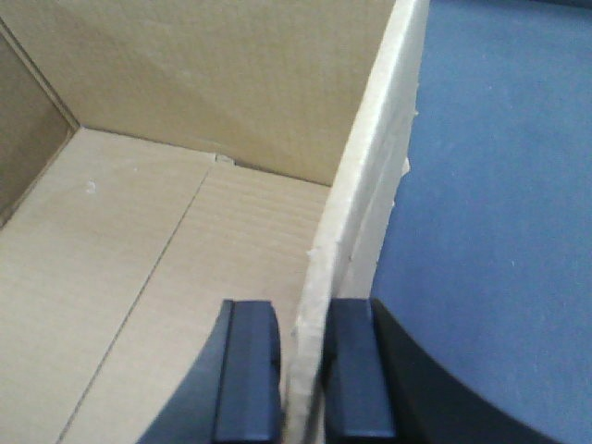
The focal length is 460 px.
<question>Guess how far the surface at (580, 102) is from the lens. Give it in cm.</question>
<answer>Roughly 60.6 centimeters</answer>
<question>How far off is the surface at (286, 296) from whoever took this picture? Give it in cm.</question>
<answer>Roughly 31.3 centimeters</answer>
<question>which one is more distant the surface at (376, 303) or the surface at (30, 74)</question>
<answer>The surface at (30, 74)</answer>
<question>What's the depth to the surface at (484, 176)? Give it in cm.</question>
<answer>Roughly 54.4 centimeters</answer>
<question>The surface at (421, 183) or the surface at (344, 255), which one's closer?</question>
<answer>The surface at (344, 255)</answer>
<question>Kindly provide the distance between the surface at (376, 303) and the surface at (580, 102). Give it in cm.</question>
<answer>Roughly 63.4 centimeters</answer>
